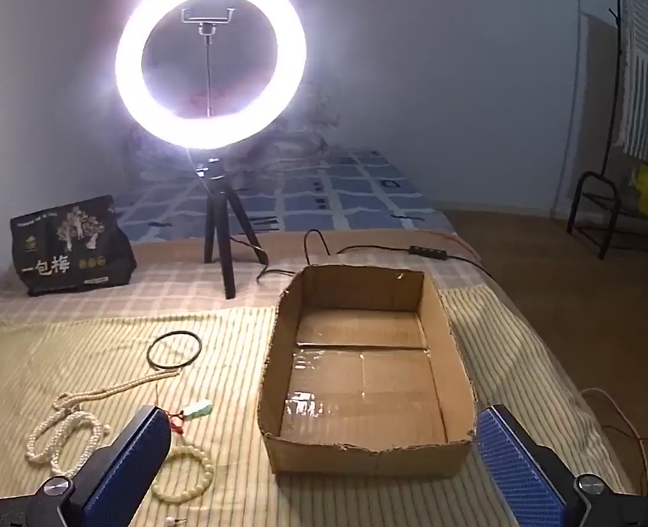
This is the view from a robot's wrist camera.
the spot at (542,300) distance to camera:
1127 millimetres
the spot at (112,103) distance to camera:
1045 millimetres
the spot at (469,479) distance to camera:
257 millimetres
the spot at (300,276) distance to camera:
455 millimetres
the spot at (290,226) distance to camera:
795 millimetres
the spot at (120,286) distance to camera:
552 millimetres
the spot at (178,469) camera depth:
270 millimetres
